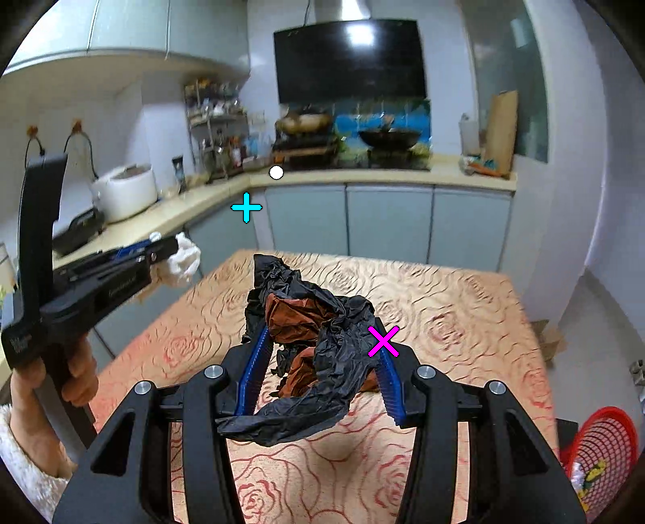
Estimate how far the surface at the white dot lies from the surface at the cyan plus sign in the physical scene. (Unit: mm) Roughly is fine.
220 mm
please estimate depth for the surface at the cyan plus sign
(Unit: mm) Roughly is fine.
1065 mm
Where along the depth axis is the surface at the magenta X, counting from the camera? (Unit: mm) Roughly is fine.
96 mm
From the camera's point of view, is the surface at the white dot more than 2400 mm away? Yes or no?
no
